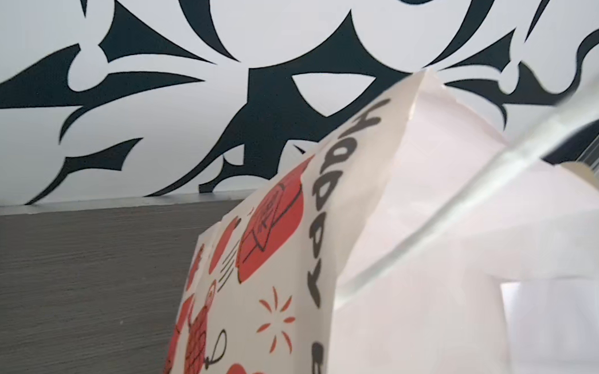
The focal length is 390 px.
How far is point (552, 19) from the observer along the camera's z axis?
0.54 metres

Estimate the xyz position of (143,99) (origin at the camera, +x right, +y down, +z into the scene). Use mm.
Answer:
(-184, -96, 470)

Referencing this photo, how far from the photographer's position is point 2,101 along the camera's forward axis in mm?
431

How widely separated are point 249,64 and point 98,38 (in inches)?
6.29

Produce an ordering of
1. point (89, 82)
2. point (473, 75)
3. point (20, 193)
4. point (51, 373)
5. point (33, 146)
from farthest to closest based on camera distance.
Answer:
point (473, 75)
point (20, 193)
point (33, 146)
point (89, 82)
point (51, 373)

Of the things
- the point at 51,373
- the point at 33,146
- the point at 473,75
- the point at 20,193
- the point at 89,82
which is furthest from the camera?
the point at 473,75

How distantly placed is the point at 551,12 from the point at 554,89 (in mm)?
149

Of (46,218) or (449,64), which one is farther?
(449,64)

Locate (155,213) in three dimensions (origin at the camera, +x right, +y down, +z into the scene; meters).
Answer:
(-0.193, 0.035, 0.524)

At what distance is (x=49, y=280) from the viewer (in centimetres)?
43.9

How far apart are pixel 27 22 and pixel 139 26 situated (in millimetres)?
99

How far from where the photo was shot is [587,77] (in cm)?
63.5

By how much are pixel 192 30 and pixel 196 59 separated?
0.03m

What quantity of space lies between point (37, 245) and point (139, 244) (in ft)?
0.37

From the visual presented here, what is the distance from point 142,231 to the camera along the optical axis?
50.3 centimetres

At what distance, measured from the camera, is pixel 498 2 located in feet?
1.64

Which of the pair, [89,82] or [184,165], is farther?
[184,165]

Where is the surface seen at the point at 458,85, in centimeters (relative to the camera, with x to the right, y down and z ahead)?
(24.2, -14.2, 58.1)

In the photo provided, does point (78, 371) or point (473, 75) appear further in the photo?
point (473, 75)

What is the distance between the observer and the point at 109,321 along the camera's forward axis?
420 millimetres

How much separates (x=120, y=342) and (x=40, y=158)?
23.9 cm

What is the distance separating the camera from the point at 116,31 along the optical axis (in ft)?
1.36

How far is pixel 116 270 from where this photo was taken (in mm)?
461
